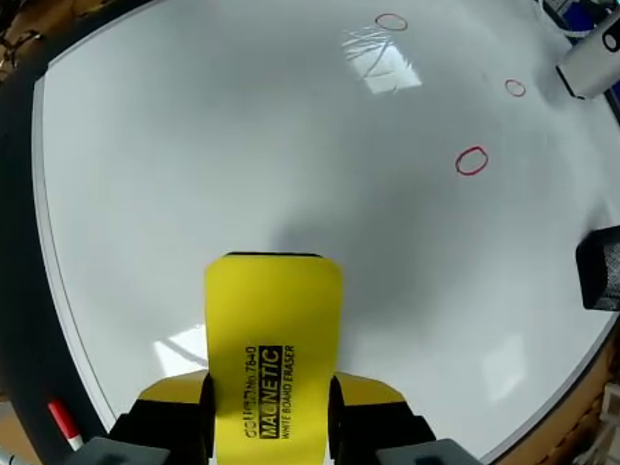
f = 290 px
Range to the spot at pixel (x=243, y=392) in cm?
around 9.0 centimeters
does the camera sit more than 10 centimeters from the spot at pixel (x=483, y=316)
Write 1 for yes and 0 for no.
1
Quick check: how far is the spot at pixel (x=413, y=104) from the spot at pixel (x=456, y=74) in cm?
around 7.7 centimeters
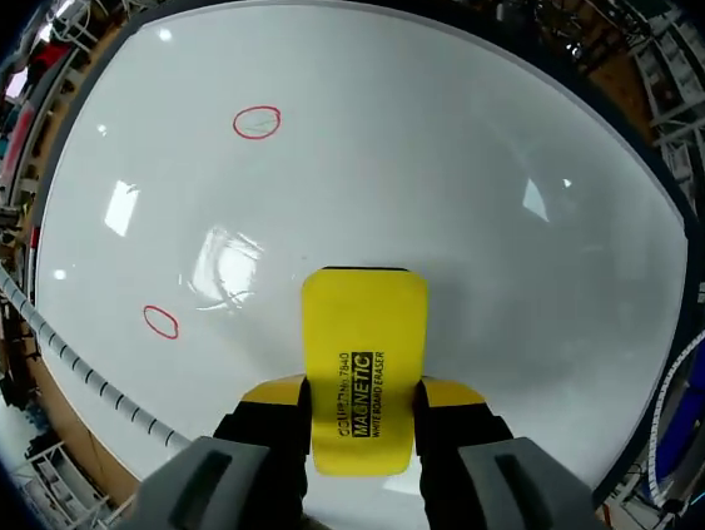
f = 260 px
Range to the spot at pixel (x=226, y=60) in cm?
around 15.8 centimeters
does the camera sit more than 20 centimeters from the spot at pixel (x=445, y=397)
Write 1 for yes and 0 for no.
0
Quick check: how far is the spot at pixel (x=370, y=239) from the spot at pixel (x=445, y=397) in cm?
around 9.4 centimeters
